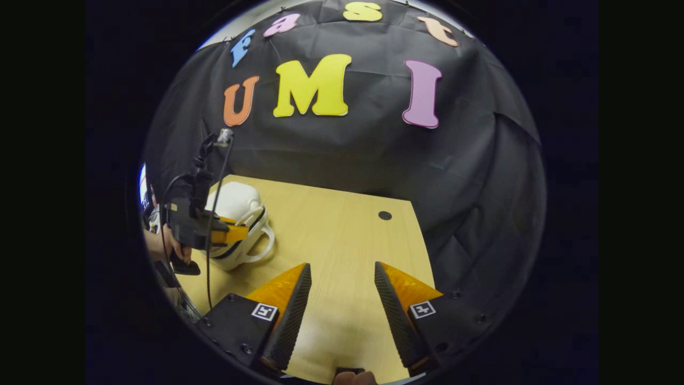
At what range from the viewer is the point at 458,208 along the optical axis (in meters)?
0.757

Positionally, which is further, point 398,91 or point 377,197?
point 377,197

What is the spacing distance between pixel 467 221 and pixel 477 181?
28.0 centimetres

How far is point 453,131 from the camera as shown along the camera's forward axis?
21.86 inches

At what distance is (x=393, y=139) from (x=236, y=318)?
0.737m

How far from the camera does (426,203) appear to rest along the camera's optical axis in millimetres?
776

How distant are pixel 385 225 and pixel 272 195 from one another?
0.489m

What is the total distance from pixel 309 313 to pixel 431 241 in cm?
84.6

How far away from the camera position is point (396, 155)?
0.671m

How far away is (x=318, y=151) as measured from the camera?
722mm

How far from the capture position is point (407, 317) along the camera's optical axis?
0.073 meters

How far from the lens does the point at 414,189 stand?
0.744m

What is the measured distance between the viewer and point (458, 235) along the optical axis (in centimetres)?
86.1

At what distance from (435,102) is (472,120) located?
0.652 ft

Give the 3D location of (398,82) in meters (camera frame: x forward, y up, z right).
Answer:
(0.485, 0.552, 0.229)

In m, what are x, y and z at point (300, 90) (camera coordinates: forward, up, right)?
(0.576, 0.567, -0.165)

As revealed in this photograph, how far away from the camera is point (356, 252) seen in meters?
0.496

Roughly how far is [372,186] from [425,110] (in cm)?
44.6

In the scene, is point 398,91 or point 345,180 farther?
point 345,180

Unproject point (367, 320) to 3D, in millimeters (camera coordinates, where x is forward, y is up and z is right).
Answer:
(316, -283, 64)

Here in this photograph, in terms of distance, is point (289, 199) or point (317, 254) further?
point (289, 199)
